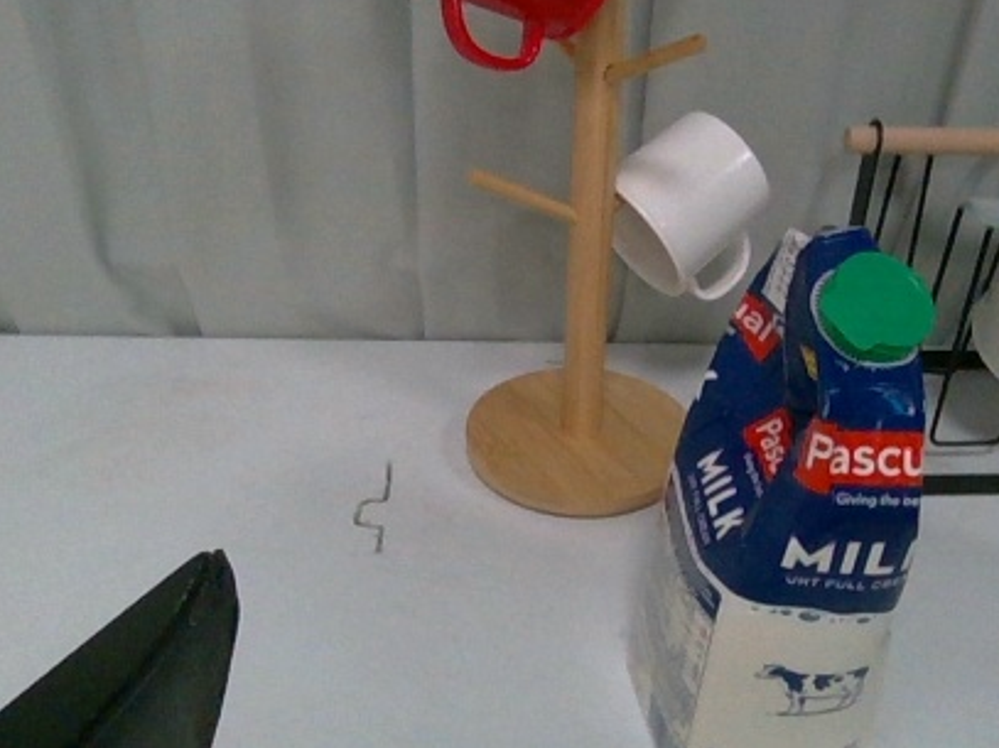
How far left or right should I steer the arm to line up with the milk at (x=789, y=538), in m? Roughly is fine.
right: 0.07 m
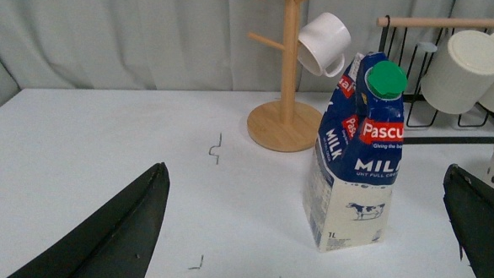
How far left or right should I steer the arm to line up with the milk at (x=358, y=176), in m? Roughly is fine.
right: 0.07 m
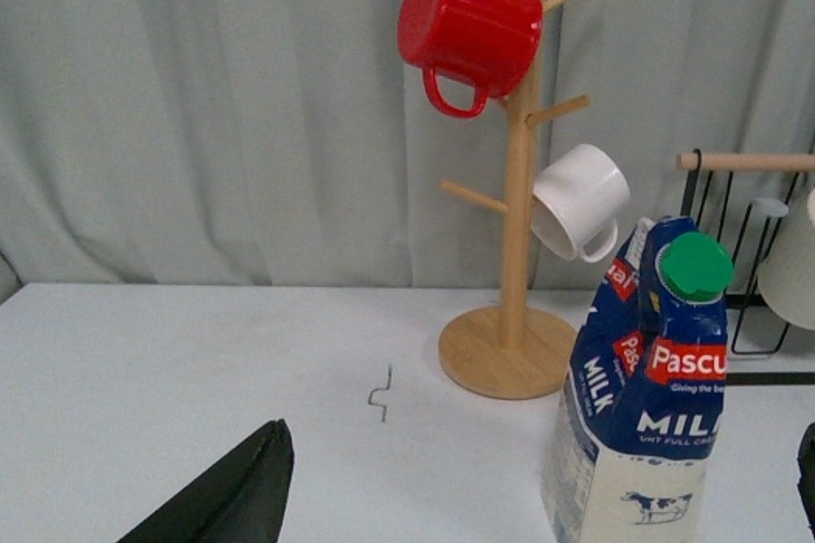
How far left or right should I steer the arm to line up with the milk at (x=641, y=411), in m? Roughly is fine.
right: 0.07 m
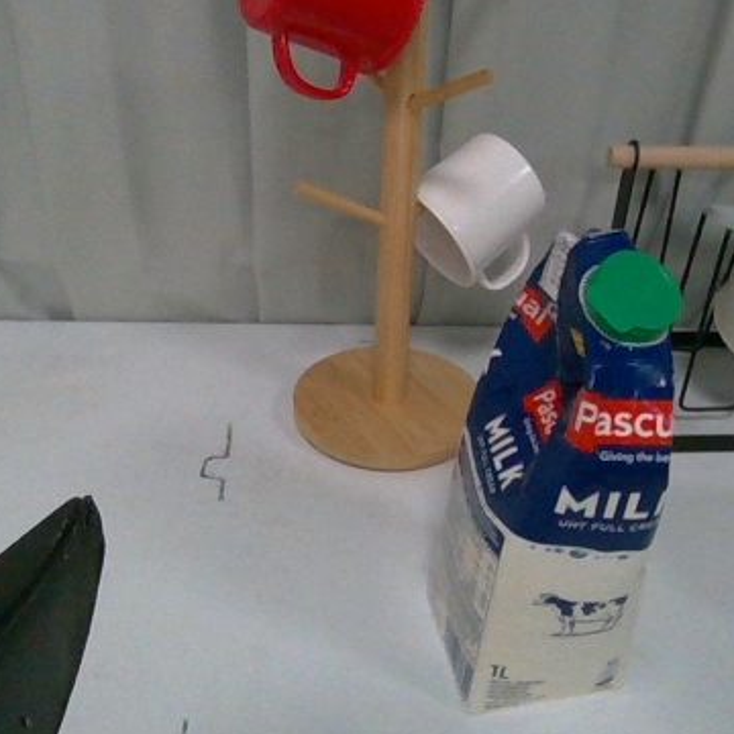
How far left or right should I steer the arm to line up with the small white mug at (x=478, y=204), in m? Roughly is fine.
right: 0.07 m
